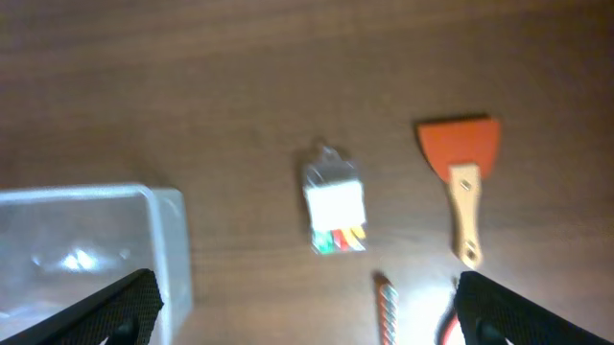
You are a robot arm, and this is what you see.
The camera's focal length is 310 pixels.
<question>Left or right: which way must the jaws travel to line up with the container at pixel (86, 233)?</question>
<answer>left</answer>
<question>Left or right: which way must the jaws travel to line up with the wooden handle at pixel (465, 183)?</question>
<answer>right</answer>
<question>What's the distance to the wooden handle from the camera position? (in inches) Digits only.</question>
<answer>15.2</answer>
<question>how much further forward from the gripper tips to the container at pixel (86, 233)
(in inches) Digits only.</question>
<answer>10.4</answer>
